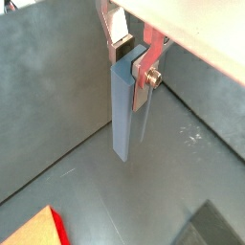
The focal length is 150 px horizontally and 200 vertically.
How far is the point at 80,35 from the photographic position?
0.968 ft

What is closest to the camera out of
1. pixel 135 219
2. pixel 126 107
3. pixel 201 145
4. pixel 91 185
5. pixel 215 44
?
pixel 215 44

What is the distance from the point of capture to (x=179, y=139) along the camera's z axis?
0.321m

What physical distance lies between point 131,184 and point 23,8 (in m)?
0.299

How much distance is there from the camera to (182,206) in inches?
10.23

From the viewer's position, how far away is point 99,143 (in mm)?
319

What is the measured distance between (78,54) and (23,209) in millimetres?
237

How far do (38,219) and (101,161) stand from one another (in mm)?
130

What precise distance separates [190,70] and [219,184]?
0.641 ft

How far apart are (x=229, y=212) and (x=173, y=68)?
0.257m

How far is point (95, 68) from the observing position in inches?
12.30

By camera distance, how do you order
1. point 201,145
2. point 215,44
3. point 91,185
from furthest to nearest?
point 201,145 → point 91,185 → point 215,44

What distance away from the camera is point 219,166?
0.958 feet

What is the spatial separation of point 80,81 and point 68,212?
0.602ft

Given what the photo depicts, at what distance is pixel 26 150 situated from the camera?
10.65 inches

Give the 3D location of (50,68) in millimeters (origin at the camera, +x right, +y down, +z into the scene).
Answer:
(-129, -77, 277)

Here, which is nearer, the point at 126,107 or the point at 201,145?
the point at 126,107

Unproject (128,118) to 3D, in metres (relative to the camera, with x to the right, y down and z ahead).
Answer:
(0.009, -0.004, 0.154)

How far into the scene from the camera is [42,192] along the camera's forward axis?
0.899ft

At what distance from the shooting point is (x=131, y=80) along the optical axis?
129 millimetres

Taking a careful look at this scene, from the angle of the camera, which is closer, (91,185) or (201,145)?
(91,185)

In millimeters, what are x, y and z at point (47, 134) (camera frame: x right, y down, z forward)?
(-137, 16, 283)

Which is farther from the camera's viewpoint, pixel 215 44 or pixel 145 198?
pixel 145 198
